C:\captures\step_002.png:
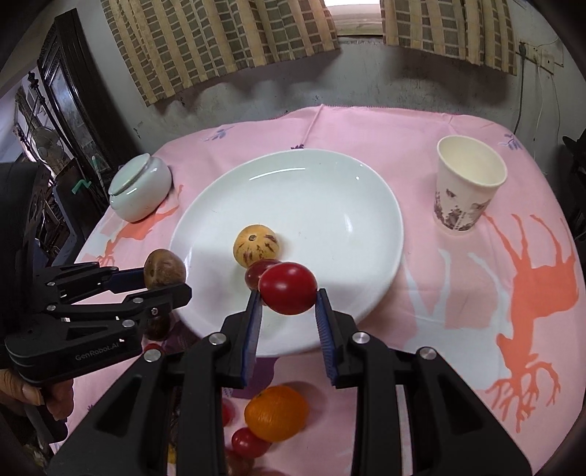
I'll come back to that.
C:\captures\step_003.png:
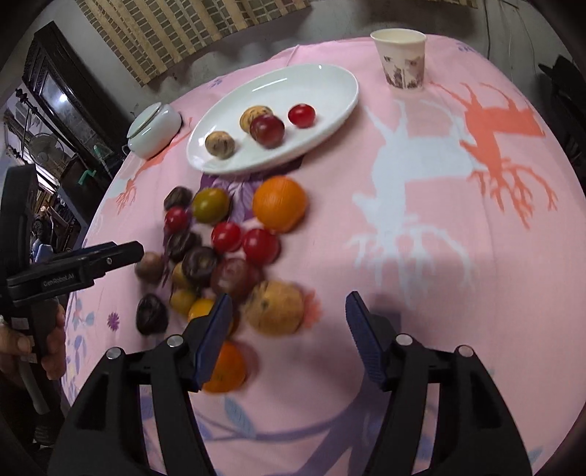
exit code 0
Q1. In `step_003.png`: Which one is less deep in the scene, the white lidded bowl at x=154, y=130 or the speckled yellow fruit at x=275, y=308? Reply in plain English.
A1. Pretty sure it's the speckled yellow fruit.

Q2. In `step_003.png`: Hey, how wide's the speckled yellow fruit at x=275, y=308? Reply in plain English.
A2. Best guess: 1.7 in.

